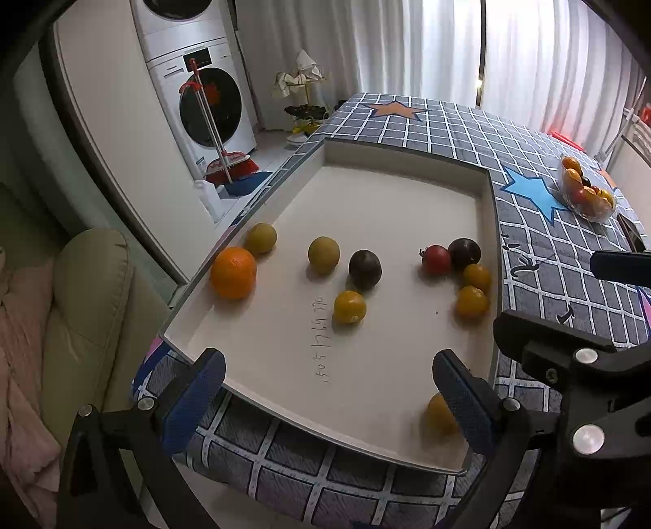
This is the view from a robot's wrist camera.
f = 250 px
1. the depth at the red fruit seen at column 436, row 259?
17.6 cm
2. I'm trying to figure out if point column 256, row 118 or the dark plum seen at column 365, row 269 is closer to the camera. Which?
The dark plum seen at column 365, row 269
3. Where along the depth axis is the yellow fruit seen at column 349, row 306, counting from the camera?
16.1 cm
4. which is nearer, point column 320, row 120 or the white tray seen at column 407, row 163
The white tray seen at column 407, row 163
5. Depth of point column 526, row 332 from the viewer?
6.5 cm
